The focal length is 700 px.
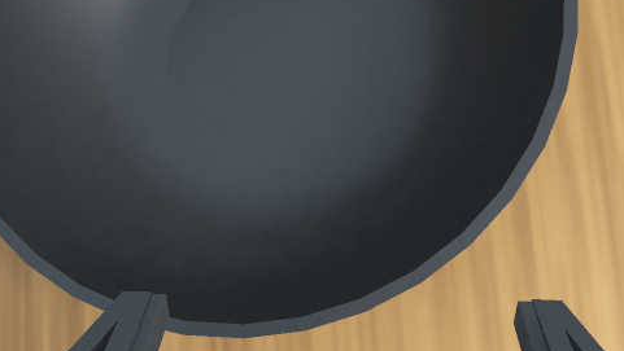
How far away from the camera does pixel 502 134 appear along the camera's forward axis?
0.539 feet

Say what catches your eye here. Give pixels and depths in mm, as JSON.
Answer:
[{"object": "bowl", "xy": [247, 122], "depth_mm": 203}]

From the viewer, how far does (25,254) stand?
0.528 ft

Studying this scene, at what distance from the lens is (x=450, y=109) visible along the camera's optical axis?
0.185m

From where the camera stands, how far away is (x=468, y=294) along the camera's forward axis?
19.0 cm

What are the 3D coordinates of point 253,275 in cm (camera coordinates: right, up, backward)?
(-1.4, -2.5, -17.4)

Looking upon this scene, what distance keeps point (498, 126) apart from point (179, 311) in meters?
0.086

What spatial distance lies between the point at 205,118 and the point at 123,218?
0.038 metres

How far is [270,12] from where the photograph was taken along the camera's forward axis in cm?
20.8

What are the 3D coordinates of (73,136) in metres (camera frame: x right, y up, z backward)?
(-0.065, 0.010, -0.194)

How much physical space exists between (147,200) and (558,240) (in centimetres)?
11.3

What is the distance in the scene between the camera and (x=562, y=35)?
15.4cm

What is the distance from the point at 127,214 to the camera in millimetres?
187

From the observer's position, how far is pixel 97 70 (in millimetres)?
205
